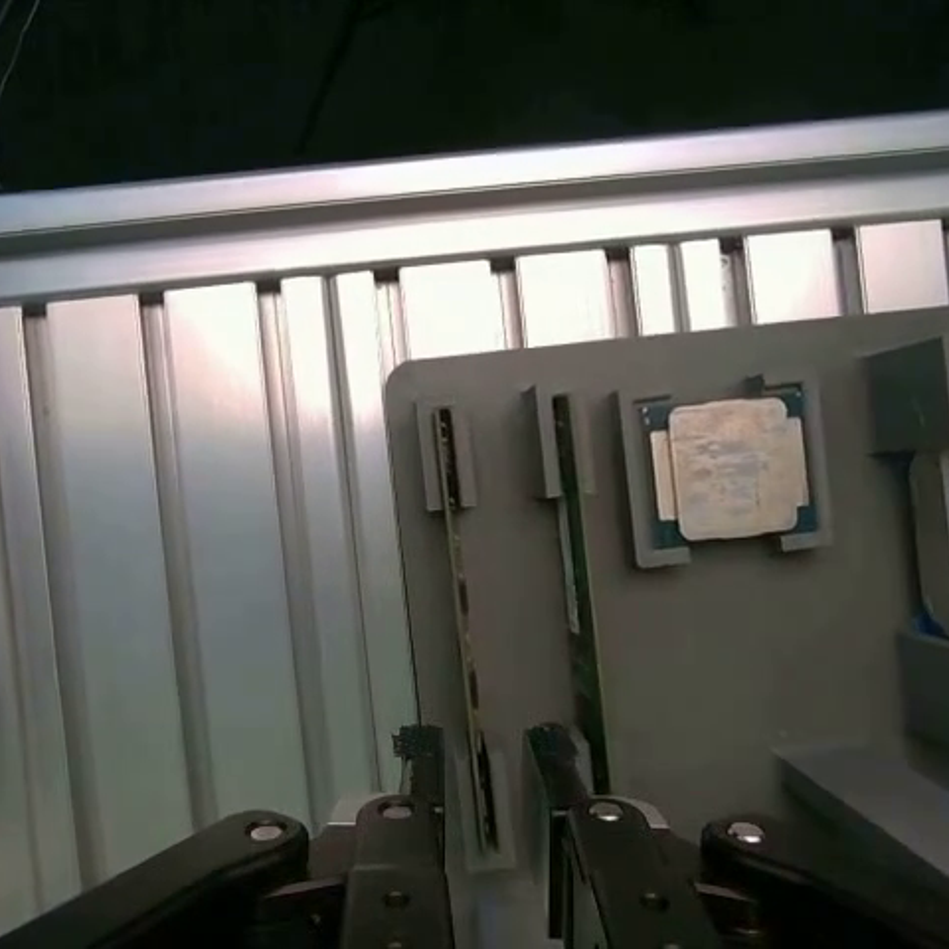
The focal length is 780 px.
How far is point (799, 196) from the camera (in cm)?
26.9
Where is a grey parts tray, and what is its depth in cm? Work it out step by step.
Position in the image: (742, 647)
Edge pixels: (411, 620), (912, 564)
Span in the image = √((912 − 411)² + (620 − 564)²) = 504 px
True span ≈ 16.9 cm
Depth = focal length × true span ÷ span in the image = 780 × 16.9 ÷ 504 = 26.2 cm
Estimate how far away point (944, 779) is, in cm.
25.8
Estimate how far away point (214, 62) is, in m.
1.11
